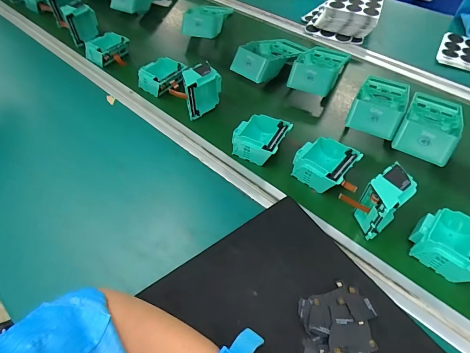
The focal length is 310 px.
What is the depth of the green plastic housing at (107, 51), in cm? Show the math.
Edges: (86, 58), (128, 38)
Physical size ≈ 10.1 cm
Size in the image = √((128 − 86)² + (58 − 38)²) = 47 px
Distance from the camera = focal length × physical size / size in the image = 310 × 10.1 / 47 = 66.6 cm
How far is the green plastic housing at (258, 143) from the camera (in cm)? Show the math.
Edges: (234, 129), (278, 148)
Physical size ≈ 7.7 cm
Size in the image = √((278 − 234)² + (148 − 129)²) = 48 px
Distance from the camera = focal length × physical size / size in the image = 310 × 7.7 / 48 = 49.7 cm
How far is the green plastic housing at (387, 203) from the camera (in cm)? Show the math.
Edges: (408, 173), (358, 224)
Physical size ≈ 9.1 cm
Size in the image = √((408 − 358)² + (224 − 173)²) = 71 px
Distance from the camera = focal length × physical size / size in the image = 310 × 9.1 / 71 = 39.7 cm
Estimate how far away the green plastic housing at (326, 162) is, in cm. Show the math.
Edges: (338, 142), (307, 185)
Physical size ≈ 8.1 cm
Size in the image = √((338 − 307)² + (185 − 142)²) = 53 px
Distance from the camera = focal length × physical size / size in the image = 310 × 8.1 / 53 = 47.4 cm
